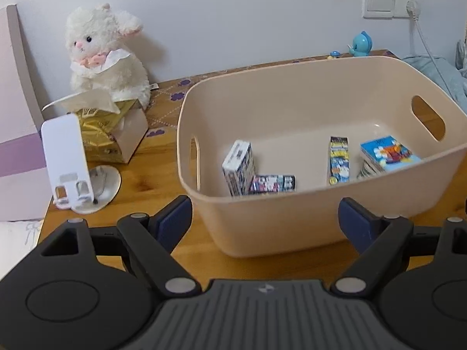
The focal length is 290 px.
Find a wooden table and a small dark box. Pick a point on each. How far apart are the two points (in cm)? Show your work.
Wooden table: pixel (149, 183), depth ≈ 37.7 cm
Small dark box: pixel (272, 184), depth ≈ 32.1 cm
Gap in the image plane ≈ 17.1 cm
Depth gap = 37.7 - 32.1 = 5.6 cm
Total distance = √(gap in the image plane² + depth gap²) = √(17.1² + 5.6²) = 18.0 cm
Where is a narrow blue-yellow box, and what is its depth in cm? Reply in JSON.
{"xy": [339, 158], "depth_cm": 35.7}
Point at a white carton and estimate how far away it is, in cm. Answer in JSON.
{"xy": [237, 167], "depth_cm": 30.1}
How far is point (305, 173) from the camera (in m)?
0.37
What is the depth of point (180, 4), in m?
0.52
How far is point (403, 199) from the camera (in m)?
0.24
